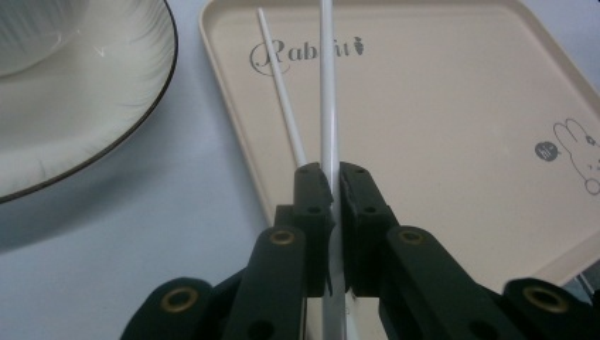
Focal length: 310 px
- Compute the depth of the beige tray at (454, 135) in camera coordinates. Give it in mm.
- 244 millimetres
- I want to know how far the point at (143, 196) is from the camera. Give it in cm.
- 15.8 centimetres
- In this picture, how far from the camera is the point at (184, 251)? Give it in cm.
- 15.4 centimetres
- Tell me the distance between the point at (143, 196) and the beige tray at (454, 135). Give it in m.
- 0.226 metres
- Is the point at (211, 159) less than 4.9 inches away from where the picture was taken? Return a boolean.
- False
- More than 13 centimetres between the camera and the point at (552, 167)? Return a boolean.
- True
